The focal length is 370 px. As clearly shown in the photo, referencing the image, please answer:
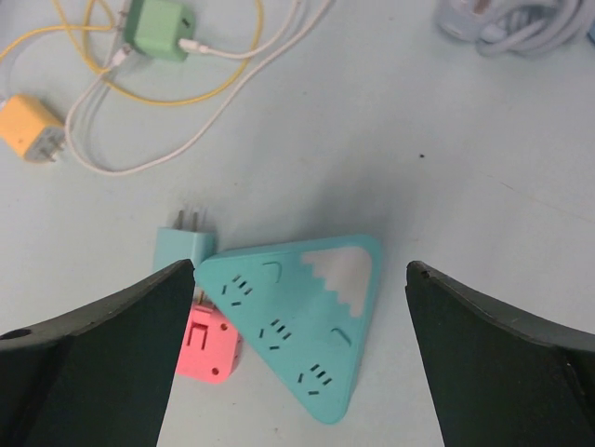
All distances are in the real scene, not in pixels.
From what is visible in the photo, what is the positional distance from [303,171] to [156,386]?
209mm

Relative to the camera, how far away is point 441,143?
27.6 cm

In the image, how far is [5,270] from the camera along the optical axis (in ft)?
1.098

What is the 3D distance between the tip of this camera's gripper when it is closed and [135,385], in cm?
7.3

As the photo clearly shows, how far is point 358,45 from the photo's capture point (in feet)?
0.944

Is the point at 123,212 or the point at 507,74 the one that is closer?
the point at 507,74

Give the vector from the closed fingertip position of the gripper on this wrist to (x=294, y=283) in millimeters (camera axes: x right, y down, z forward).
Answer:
(-4, 23, 103)

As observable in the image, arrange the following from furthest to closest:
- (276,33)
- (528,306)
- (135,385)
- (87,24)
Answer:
(87,24) → (276,33) → (528,306) → (135,385)

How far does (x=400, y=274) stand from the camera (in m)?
0.279

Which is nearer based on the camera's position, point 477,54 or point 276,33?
point 477,54

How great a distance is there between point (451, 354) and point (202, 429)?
0.889 feet

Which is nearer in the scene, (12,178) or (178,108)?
(178,108)

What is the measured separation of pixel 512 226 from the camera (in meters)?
0.267

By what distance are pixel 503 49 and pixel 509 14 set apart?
23 mm

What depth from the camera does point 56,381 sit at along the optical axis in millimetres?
66

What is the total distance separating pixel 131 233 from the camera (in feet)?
1.033

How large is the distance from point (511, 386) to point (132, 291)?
3.92 inches

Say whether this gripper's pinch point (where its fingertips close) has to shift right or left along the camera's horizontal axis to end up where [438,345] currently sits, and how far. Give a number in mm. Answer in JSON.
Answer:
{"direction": "right", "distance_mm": 44}

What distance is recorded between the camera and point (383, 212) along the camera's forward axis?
0.282m

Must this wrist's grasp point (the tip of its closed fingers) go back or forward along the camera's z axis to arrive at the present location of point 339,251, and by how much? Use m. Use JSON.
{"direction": "forward", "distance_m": 0.091}

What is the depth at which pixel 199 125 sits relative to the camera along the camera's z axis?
0.307 m

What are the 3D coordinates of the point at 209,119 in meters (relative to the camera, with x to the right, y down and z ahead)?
(-0.077, -0.089, 0.303)

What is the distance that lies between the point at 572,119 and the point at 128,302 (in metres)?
0.311

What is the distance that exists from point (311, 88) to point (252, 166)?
0.258ft

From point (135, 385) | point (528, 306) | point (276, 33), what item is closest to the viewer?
point (135, 385)

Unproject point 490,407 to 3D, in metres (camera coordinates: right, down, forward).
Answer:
(0.043, 0.041, 0.082)

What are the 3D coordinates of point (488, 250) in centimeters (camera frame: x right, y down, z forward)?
(13.9, 1.8, 26.9)
